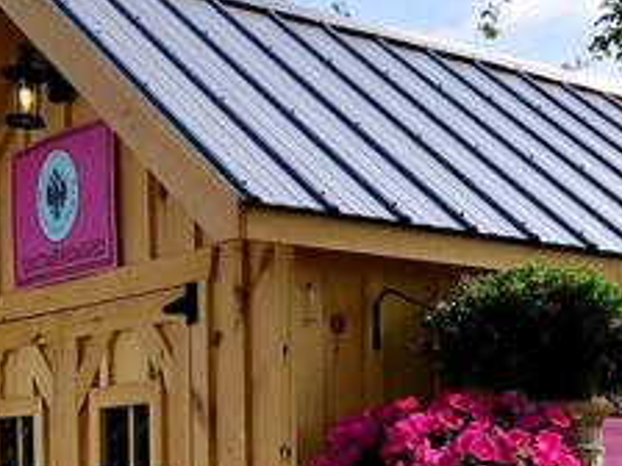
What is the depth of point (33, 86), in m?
5.941
